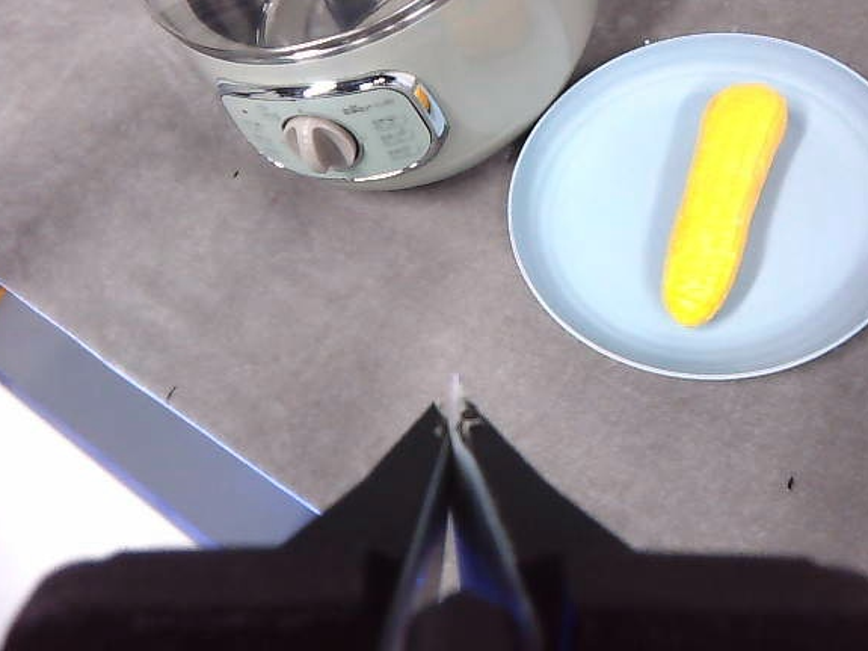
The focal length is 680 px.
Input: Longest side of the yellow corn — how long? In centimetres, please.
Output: 13.0cm
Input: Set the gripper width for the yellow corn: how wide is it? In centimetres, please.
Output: 3.3cm
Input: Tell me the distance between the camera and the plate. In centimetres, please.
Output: 39.5cm
